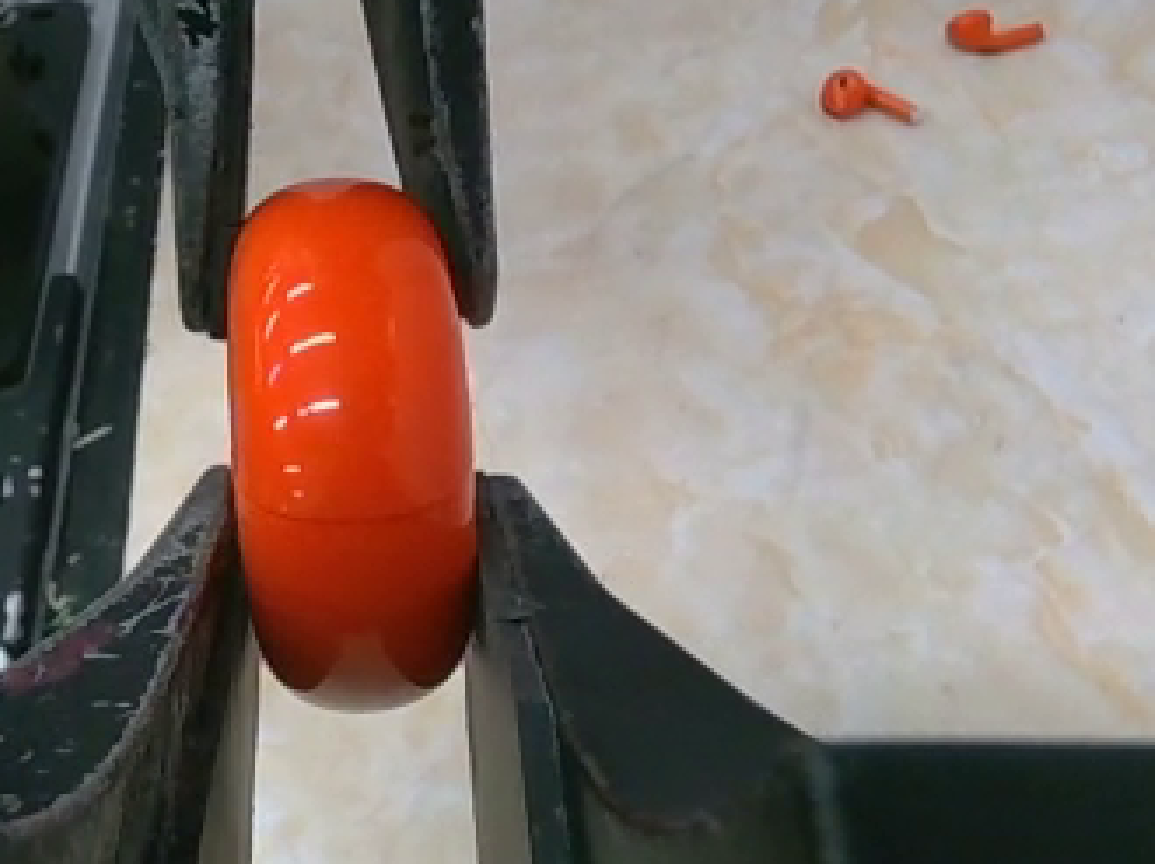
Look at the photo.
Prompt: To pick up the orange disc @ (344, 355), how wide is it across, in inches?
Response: 0.8 in

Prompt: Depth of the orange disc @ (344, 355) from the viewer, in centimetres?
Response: 11.3 cm

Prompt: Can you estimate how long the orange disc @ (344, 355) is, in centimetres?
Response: 4.6 cm

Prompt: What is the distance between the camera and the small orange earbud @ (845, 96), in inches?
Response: 18.2 in

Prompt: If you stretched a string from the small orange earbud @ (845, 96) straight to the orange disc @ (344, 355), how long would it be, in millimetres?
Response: 389 mm

